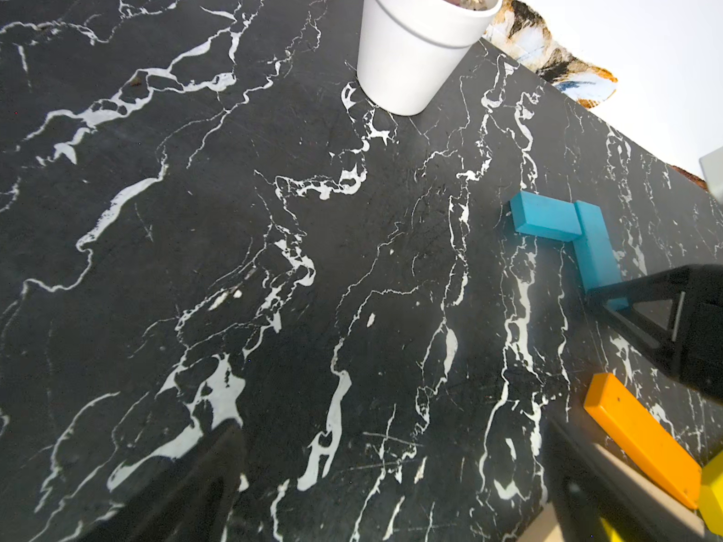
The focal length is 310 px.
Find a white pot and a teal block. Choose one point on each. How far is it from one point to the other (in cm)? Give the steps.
White pot: at (419, 34), depth ≈ 19.2 cm
Teal block: at (545, 217), depth ≈ 25.0 cm
Offset across the image ≈ 14.6 cm
Depth offset = 25.0 − 19.2 = 5.8 cm
Distance = √(offset across the image² + depth offset²) = √(14.6² + 5.8²) = 15.7 cm
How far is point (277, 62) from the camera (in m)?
0.234
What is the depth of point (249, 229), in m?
0.179
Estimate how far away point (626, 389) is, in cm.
21.6
